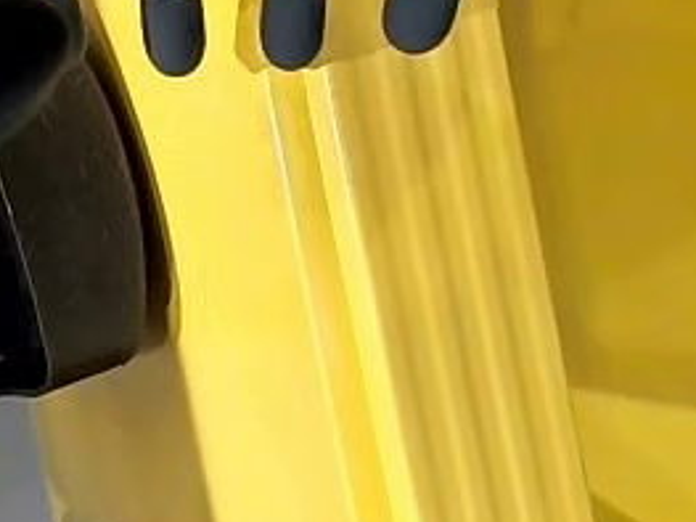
- How much farther off is pixel 104,88 than pixel 369,131 (centimeters)? No need to be exact.
- 11 centimetres
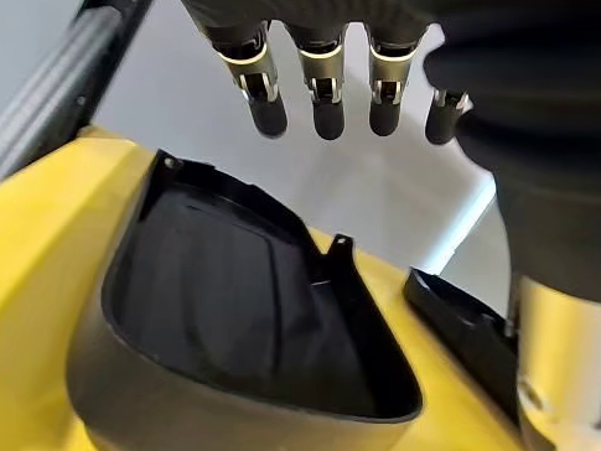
- How much farther off is pixel 57,346 than pixel 451,68 (centimeters)? No need to be exact.
- 9 centimetres
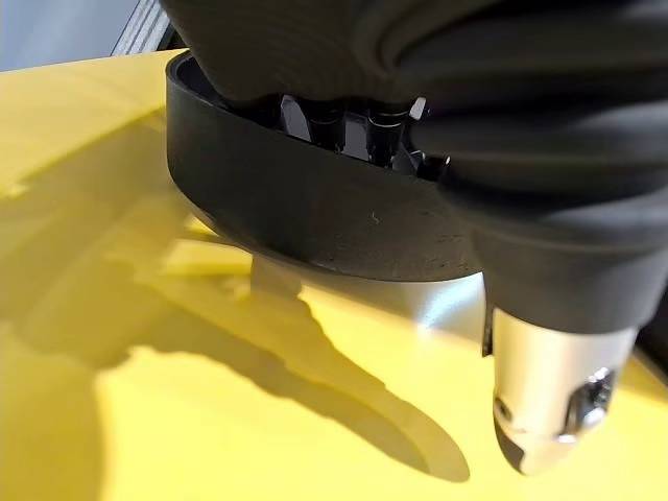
- How much farther off is pixel 23,154 than pixel 513,448 (centimeters)? No need to be exact.
- 6 centimetres
